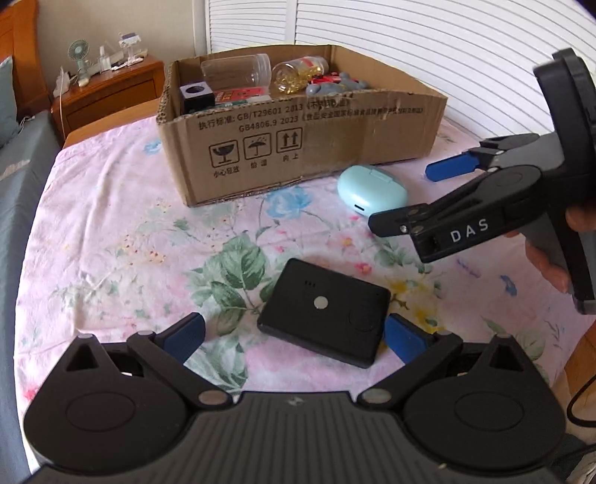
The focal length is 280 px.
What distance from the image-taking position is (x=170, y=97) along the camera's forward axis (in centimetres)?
19.5

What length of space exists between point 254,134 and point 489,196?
0.494 ft

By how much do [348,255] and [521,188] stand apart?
0.391 feet

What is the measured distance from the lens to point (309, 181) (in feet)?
0.76

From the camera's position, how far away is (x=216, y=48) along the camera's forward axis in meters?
1.07

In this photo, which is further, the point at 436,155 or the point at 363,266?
the point at 436,155

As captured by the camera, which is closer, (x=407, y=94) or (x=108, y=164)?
(x=407, y=94)

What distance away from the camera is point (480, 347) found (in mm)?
80

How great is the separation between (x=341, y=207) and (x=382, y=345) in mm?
112

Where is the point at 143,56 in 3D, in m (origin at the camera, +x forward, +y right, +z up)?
(0.877, -0.672, 0.864)

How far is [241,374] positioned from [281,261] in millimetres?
77

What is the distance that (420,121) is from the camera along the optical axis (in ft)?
0.72

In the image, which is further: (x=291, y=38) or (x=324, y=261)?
(x=291, y=38)

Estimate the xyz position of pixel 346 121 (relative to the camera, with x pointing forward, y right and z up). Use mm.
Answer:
(195, 40, 99)

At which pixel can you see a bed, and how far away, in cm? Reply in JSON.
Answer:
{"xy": [112, 238], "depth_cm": 18.6}

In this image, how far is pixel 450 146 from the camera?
29.4cm

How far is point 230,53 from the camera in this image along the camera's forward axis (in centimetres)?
31.0

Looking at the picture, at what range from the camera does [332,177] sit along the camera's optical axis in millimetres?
237
